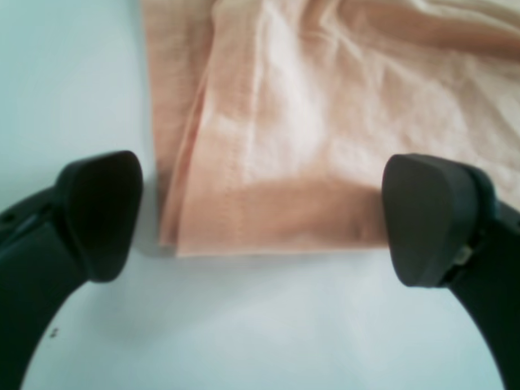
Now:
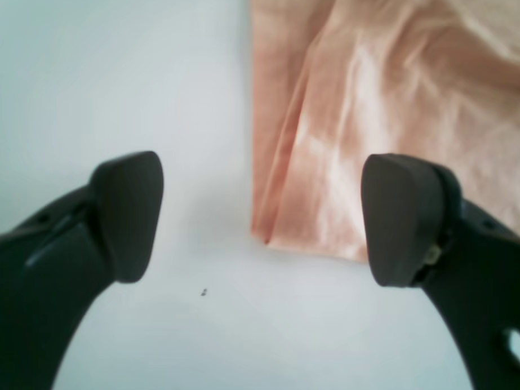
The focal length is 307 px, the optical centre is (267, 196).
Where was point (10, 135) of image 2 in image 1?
out of view
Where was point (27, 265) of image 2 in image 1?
on the gripper
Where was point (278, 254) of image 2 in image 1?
[190, 259]
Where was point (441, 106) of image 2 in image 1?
[364, 69]
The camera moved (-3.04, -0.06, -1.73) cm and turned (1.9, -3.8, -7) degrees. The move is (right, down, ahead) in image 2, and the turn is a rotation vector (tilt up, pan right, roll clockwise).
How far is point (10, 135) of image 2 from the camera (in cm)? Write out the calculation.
In image 1: out of view, so can't triangulate
Depth ≈ 16.0 cm
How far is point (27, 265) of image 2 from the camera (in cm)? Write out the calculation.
In image 1: it moves with the camera, so can't triangulate
Depth ≈ 5.9 cm
